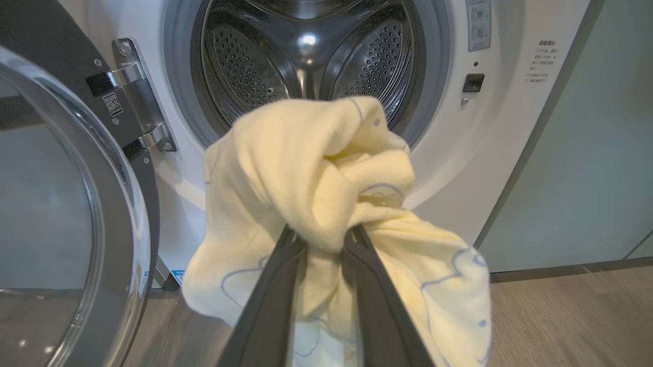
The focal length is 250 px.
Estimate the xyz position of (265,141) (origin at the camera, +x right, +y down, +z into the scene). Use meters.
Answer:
(-0.022, -0.013, 0.089)

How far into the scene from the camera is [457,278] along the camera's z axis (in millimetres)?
95

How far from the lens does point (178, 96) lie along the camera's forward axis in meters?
0.299

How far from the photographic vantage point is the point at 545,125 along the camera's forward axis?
1.068 feet

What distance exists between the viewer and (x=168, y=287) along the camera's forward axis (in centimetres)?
55.0

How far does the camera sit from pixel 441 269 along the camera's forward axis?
97mm

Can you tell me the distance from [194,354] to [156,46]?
0.572m

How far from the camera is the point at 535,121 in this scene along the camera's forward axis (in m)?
0.321

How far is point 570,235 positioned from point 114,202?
0.726 metres

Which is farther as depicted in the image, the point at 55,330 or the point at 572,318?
the point at 572,318

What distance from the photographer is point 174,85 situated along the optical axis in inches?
11.49

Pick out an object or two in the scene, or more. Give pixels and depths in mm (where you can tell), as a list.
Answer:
- clothes (317,162): 80 mm
- steel drum (306,46)

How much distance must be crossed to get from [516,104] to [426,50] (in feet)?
0.445

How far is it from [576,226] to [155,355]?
0.891m

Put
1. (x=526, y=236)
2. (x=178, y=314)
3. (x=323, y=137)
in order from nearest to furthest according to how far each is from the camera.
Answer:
(x=323, y=137) → (x=526, y=236) → (x=178, y=314)

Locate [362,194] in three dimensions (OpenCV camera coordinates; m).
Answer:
(0.014, 0.006, 0.095)

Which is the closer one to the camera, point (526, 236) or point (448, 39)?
point (448, 39)

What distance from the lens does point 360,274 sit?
0.232 feet
